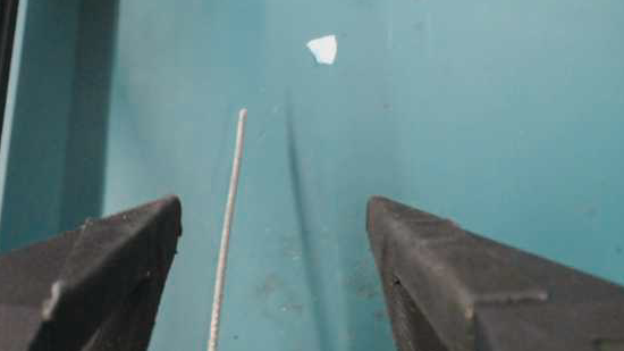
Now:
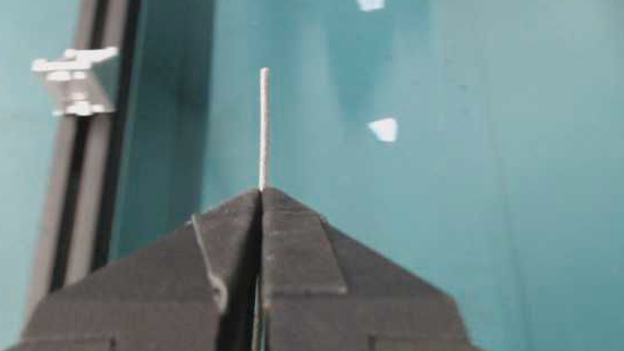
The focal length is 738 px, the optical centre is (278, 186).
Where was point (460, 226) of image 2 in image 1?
[407, 167]
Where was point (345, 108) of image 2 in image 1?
[277, 23]
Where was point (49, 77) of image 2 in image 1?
out of view
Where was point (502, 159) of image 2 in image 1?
[458, 86]
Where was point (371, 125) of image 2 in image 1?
[311, 43]
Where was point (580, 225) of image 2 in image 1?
[544, 165]
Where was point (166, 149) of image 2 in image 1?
[64, 73]
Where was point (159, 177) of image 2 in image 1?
[56, 109]
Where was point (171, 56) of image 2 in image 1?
out of view
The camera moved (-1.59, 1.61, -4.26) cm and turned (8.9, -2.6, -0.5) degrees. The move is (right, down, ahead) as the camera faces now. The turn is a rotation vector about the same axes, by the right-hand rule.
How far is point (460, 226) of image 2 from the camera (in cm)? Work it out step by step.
Same point in image 1: (407, 167)
Lens distortion: small
Without the rotation = (407, 167) rotated by (-8.9, 2.6, 0.5) degrees = (443, 284)
Shift in y = 284 - 226 = 58 px
Pixels from centre = 284 - 186 = 98 px
Depth = (focal length * move down - pixels from centre * move ahead) / shift = (738 * 1.61 - 98 * (-4.26)) / 58 = (1188.18 - (-417.48)) / 58 = 1605.66 / 58 = 27.7 cm
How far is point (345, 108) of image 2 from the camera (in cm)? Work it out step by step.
Same point in image 1: (277, 23)
Lens distortion: small
Without the rotation = (277, 23) rotated by (-8.9, 2.6, 0.5) degrees = (311, 140)
Shift in x = 311 - 345 = -34 px
Pixels from centre = 311 - 278 = 33 px
Depth = (focal length * move right - pixels from centre * move ahead) / shift = (738 * (-1.59) - 33 * (-4.26)) / (-34) = (-1173.42 - (-140.58)) / (-34) = -1032.84 / (-34) = 30.4 cm
